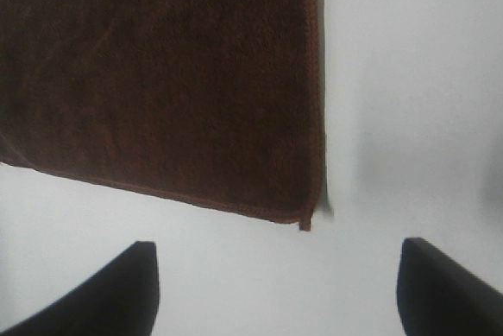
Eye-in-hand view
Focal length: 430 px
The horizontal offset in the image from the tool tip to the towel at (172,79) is 5.2 cm left.
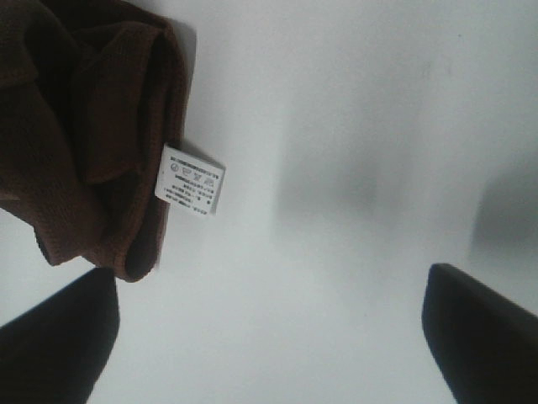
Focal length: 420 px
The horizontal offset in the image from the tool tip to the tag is 3.4 cm left.
